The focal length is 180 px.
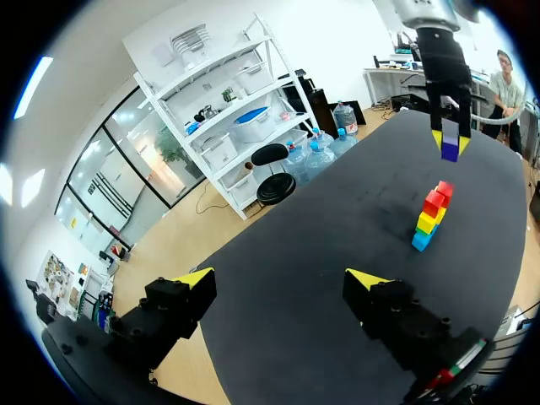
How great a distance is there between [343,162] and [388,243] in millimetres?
325

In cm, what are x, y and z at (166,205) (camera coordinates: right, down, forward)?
(-216.2, -1.6, 295.4)

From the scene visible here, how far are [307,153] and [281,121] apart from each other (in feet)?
1.748

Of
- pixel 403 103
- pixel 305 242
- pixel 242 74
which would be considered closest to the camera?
pixel 305 242

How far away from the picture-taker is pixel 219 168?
1469 mm

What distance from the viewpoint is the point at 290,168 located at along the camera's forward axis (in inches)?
58.65

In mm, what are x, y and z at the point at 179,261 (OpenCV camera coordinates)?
(-1199, 664, 1838)

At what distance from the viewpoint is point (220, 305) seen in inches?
15.00

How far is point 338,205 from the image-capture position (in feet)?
1.454

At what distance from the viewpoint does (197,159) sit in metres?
1.285

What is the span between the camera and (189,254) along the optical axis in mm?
1839

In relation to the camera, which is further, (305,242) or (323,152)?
(323,152)

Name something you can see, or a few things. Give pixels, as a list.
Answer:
- purple cube (449, 148)

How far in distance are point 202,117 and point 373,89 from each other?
262.3 cm

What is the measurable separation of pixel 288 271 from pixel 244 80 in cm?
145.6

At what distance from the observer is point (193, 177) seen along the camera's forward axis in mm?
3051

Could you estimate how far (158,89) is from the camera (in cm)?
113.9
